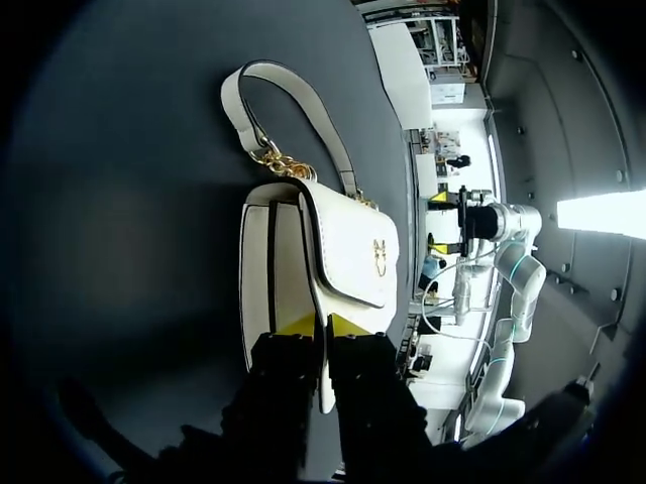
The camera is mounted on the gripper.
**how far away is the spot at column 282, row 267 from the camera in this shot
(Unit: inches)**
I'd say 4.7 inches.

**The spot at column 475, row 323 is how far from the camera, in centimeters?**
348.6 centimeters, roughly.

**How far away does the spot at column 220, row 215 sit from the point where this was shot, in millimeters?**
115 millimeters or so.

